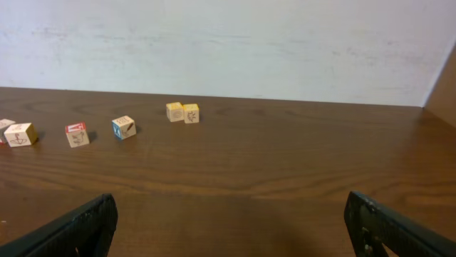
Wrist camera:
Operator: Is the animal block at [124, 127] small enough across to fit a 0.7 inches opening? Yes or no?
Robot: no
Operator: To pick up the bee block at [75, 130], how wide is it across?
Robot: 1.2 inches
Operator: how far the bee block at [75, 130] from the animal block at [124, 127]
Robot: 3.0 inches
